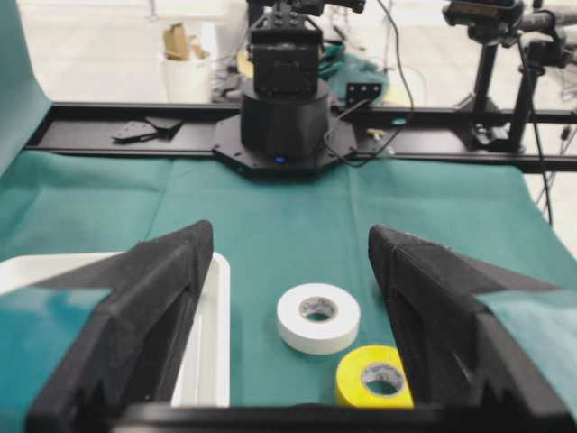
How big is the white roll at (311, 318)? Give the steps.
Actual span ≈ 7.3 cm
Edges: (278, 318), (359, 318)
Span in pixels = 359 - 278 = 81 px
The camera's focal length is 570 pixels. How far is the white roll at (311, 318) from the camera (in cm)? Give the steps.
Distance = focal length × actual span / span in pixels = 570 × 7.3 / 81 = 51.4 cm
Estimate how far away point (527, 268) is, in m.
0.623
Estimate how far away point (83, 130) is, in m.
0.912
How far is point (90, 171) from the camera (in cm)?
77.9
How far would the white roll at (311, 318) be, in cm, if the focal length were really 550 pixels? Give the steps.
Distance = focal length × actual span / span in pixels = 550 × 7.3 / 81 = 49.6 cm
